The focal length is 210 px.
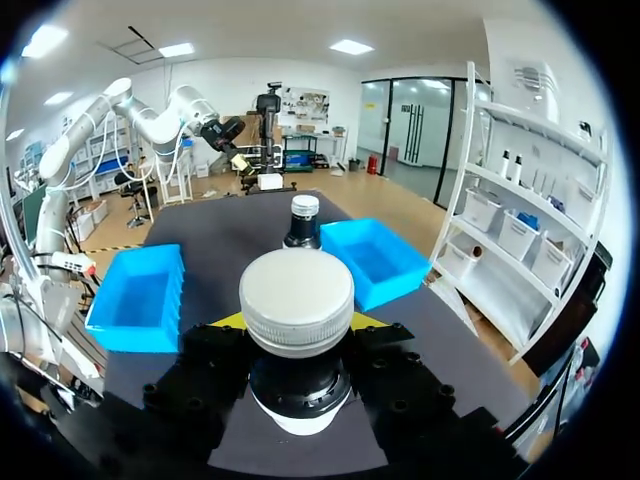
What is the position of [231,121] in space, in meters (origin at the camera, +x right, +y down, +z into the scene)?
(-0.208, -0.306, 0.490)

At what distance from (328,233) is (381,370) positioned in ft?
1.344

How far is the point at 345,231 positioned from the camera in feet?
1.761

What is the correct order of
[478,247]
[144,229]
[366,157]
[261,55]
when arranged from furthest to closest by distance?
[366,157], [261,55], [144,229], [478,247]

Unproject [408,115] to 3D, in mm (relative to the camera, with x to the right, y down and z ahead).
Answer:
(1942, -2303, 3300)

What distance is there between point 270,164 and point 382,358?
2823 millimetres

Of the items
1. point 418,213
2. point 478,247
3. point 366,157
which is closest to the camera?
point 478,247

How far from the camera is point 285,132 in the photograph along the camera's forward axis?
163.75 inches

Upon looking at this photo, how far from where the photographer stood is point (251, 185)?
2.957 m

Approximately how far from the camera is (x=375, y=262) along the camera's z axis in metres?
0.504

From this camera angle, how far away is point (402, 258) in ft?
1.526

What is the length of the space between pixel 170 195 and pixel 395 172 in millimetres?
4183

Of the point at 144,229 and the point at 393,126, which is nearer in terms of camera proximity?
the point at 144,229

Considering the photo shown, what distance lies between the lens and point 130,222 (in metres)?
1.983

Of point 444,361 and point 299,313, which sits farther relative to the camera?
point 444,361

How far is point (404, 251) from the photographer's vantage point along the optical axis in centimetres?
45.7

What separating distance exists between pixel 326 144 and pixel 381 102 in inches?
65.30

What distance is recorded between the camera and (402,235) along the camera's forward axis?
225.7cm

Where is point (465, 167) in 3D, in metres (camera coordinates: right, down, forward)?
(1.097, -0.466, 1.123)

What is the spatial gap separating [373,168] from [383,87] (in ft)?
6.381

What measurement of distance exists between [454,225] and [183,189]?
124.33 inches

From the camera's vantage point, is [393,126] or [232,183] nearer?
[232,183]

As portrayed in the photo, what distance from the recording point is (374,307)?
0.382m
